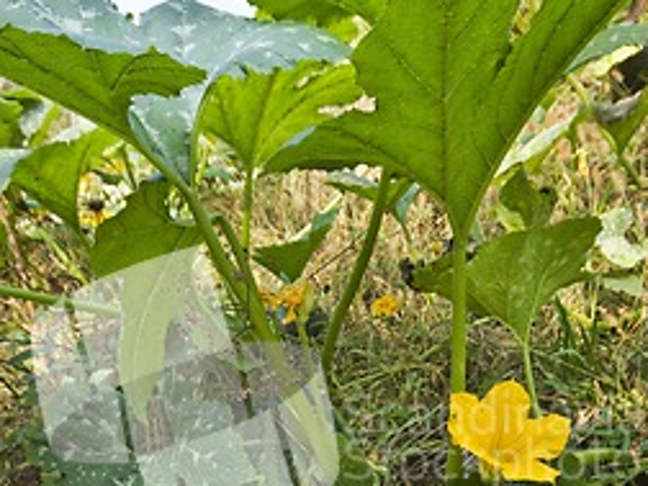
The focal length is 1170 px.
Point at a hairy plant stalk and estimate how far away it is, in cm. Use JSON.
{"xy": [356, 271], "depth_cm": 124.5}
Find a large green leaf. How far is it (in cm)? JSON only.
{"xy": [471, 57], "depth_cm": 91.7}
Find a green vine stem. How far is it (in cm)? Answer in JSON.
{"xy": [453, 389], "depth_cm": 105.7}
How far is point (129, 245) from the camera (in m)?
1.234
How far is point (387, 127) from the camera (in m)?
0.969
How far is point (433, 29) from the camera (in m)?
0.890
